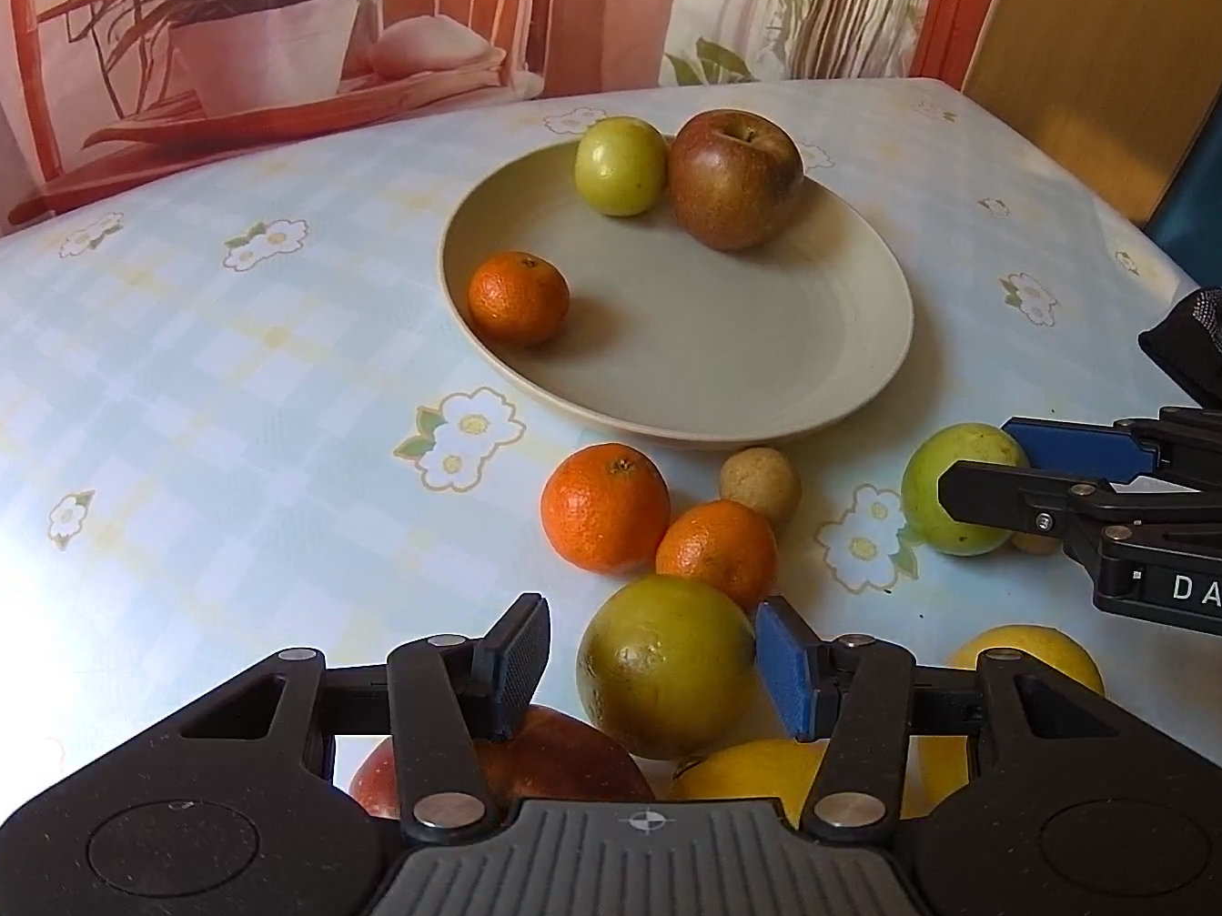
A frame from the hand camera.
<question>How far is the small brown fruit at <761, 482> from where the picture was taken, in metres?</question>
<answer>0.209m.</answer>
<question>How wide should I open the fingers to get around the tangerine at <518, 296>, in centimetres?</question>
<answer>3.9cm.</answer>
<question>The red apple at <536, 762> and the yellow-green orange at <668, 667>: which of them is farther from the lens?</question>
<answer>The yellow-green orange.</answer>
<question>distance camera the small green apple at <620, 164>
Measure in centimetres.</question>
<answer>28.4cm.</answer>
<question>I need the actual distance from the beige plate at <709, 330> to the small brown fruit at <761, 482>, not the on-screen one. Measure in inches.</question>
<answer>3.5in.</answer>
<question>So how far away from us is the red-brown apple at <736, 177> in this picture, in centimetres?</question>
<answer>26.7cm.</answer>
